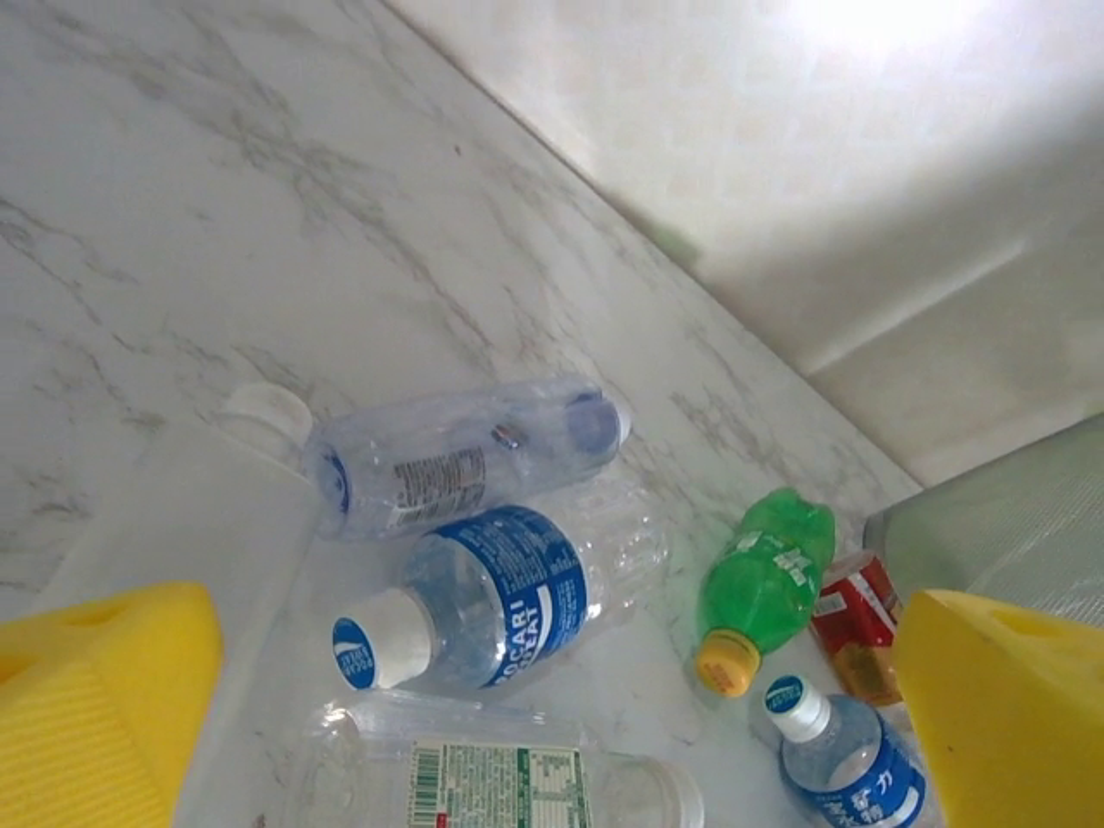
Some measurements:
(1) To spot the yellow cap at pixel <730, 659> near the end of an edge-to-edge sweep of the photo, should the sweep begin at the right or left edge?
1: left
2: right
Solution: 1: left
(2) Would a coin placed midway between the translucent bottle at pixel <404, 466> and the yellow cap at pixel <730, 659> be on the left of the yellow cap at pixel <730, 659> in the photo?
1: yes
2: no
Solution: 1: yes
(3) In a y-up frame laid over the photo, is the y component of the offset vector from the translucent bottle at pixel <404, 466> toward the yellow cap at pixel <730, 659> negative or positive?
1: positive
2: negative
Solution: 2: negative
